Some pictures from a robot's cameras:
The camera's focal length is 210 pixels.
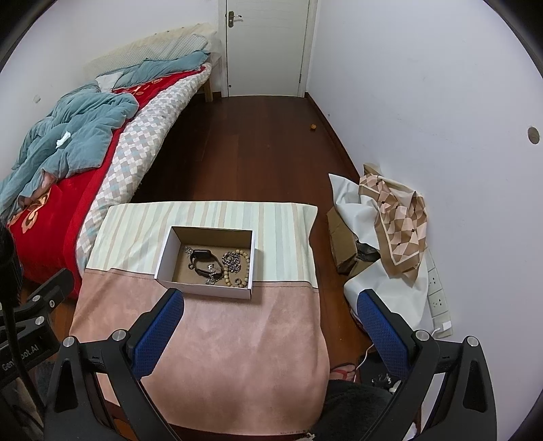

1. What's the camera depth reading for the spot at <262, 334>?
36.2cm
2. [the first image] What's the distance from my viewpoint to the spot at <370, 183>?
85.6cm
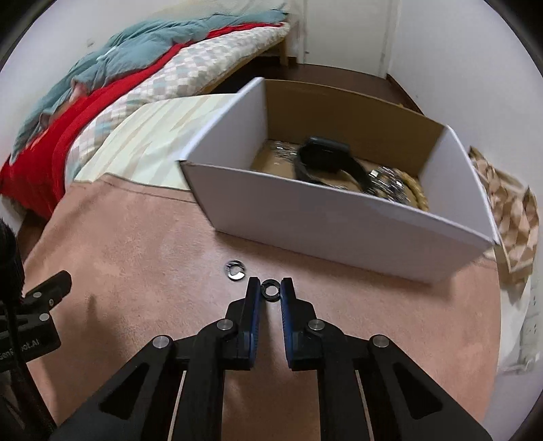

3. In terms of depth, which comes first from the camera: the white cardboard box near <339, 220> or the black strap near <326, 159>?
the white cardboard box
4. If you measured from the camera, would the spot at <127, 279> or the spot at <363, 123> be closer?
the spot at <127, 279>
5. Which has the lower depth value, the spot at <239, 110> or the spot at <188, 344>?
the spot at <188, 344>
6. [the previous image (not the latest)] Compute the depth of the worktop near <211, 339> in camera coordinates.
34.8cm
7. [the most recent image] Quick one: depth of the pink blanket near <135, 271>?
13.6cm
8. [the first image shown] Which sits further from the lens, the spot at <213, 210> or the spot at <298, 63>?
the spot at <298, 63>
